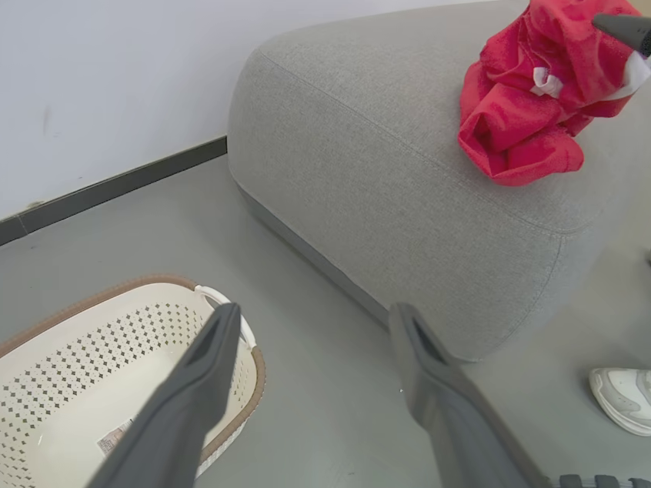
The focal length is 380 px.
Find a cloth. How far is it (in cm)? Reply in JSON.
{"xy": [554, 78], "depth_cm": 34.9}
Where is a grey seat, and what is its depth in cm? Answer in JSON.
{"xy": [358, 178], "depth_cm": 48.1}
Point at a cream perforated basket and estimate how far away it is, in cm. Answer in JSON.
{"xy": [48, 397], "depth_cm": 47.0}
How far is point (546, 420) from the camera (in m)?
0.598
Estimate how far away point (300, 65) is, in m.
0.512
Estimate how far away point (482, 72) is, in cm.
42.3
